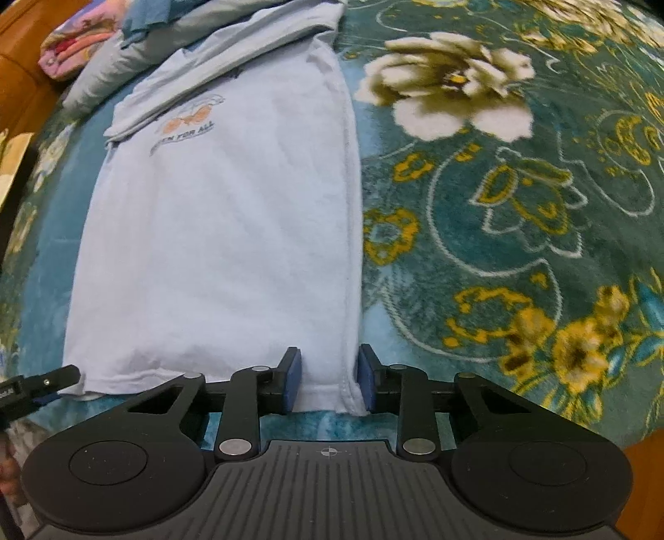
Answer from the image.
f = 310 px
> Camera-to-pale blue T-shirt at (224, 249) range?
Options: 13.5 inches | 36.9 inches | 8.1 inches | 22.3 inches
8.1 inches
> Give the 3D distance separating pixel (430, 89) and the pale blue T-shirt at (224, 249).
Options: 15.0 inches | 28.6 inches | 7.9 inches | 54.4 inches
7.9 inches
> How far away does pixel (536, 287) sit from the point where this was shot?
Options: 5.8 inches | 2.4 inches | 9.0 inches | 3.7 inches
5.8 inches
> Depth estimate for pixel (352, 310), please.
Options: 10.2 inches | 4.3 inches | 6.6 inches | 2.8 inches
6.6 inches
